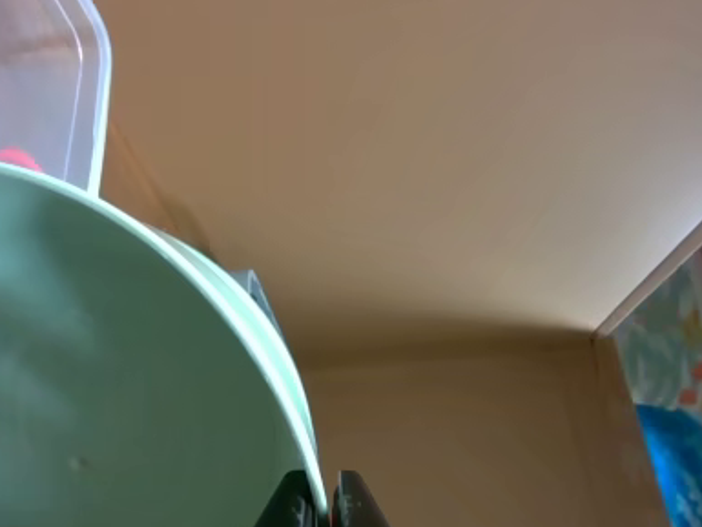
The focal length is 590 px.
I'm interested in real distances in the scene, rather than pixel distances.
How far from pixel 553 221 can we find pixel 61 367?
0.77 meters

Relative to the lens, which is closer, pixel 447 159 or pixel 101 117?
pixel 101 117

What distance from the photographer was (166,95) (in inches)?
22.86

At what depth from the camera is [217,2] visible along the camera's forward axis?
1.626ft

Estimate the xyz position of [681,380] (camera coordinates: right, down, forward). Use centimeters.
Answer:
(92.4, 32.8, 167.4)

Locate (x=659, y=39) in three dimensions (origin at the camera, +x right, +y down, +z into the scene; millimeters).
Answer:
(282, -205, 560)

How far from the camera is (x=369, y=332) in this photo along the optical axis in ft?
3.68

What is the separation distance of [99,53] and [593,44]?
1.443ft

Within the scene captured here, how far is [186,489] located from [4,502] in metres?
0.04

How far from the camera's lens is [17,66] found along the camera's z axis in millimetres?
340

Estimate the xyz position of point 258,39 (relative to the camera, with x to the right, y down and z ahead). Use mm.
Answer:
(-83, -199, 531)

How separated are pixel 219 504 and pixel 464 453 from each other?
1025 millimetres

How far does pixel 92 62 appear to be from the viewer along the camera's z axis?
0.33m

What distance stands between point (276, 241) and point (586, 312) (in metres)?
0.59

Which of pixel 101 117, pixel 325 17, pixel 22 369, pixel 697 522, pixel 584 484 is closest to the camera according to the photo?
pixel 22 369

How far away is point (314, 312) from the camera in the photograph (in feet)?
3.40

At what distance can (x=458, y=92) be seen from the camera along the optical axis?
0.61 metres

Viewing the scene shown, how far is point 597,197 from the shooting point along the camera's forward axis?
772mm

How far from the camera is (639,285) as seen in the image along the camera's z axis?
958 mm

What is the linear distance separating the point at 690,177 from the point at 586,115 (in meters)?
0.20

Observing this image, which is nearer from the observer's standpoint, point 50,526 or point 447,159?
point 50,526

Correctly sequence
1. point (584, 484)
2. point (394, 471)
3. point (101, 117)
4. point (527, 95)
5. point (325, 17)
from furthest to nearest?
point (394, 471), point (584, 484), point (527, 95), point (325, 17), point (101, 117)

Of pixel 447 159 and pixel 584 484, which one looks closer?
pixel 447 159
